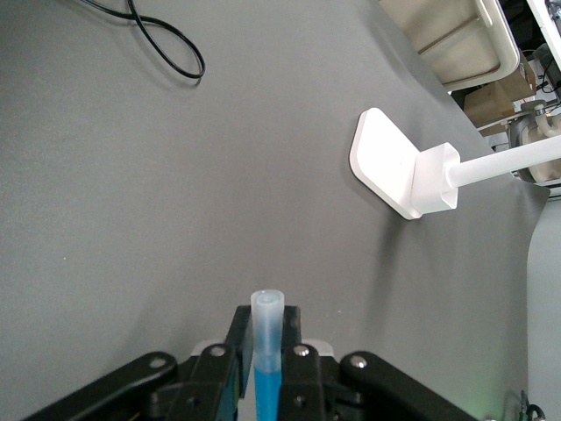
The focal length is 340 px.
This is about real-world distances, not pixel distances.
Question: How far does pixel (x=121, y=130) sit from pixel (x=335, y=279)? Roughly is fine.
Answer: 28 cm

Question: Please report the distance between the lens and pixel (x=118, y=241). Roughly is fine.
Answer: 27 cm

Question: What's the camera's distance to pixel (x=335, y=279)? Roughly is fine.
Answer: 41 cm

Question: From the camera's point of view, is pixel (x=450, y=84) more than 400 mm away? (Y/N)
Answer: Y

